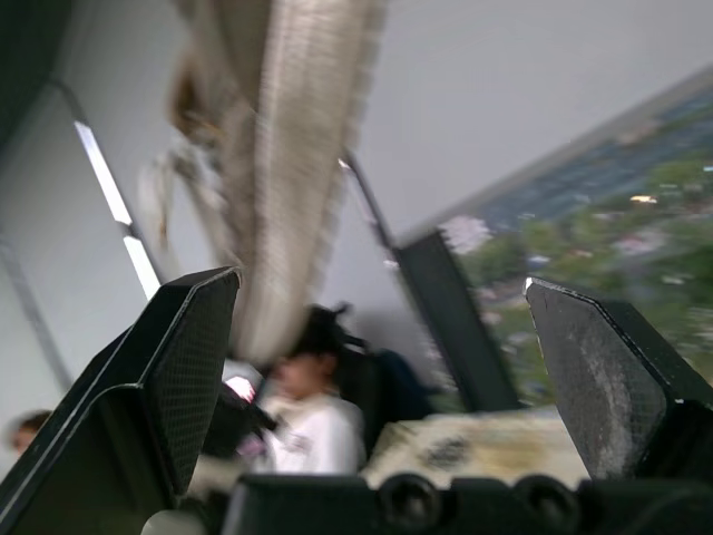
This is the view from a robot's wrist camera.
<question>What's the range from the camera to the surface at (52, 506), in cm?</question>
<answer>roughly 5.3 centimetres</answer>
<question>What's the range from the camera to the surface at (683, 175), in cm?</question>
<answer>roughly 83.1 centimetres</answer>
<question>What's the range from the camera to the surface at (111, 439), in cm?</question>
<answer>roughly 6.2 centimetres</answer>
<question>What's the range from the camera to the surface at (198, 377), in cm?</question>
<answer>roughly 7.9 centimetres</answer>
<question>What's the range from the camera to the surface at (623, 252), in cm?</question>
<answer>roughly 91.6 centimetres</answer>
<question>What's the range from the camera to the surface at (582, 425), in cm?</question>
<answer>roughly 8.1 centimetres</answer>
